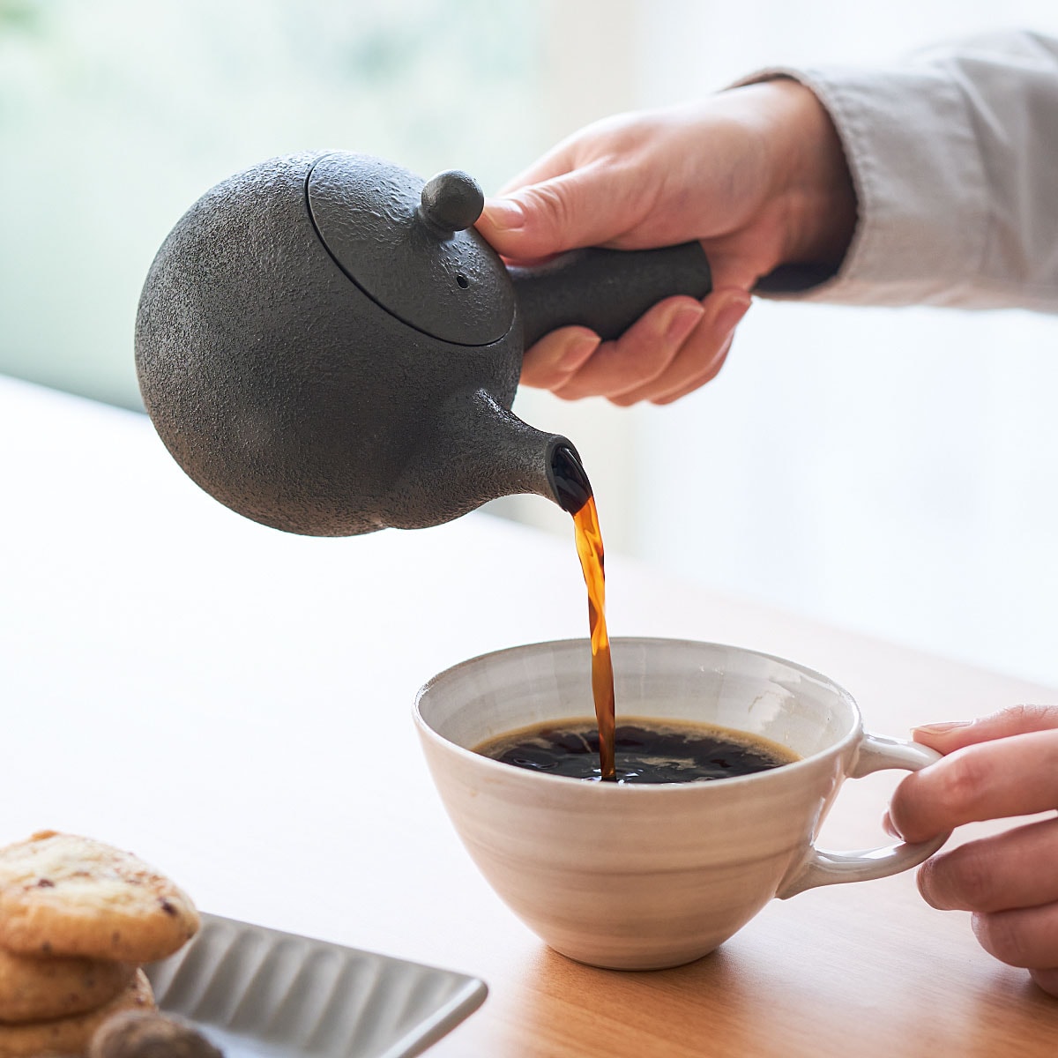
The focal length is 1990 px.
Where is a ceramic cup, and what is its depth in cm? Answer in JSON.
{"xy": [665, 830], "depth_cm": 48.2}
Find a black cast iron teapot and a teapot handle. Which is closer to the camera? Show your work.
Black cast iron teapot: at (364, 346), depth ≈ 53.7 cm
Teapot handle: at (605, 286), depth ≈ 64.6 cm
Comparison: 53.7 < 64.6
Answer: black cast iron teapot
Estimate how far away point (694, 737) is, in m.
0.55
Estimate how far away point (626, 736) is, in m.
0.55
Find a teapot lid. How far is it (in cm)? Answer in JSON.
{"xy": [413, 245], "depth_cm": 54.8}
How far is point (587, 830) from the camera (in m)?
0.48
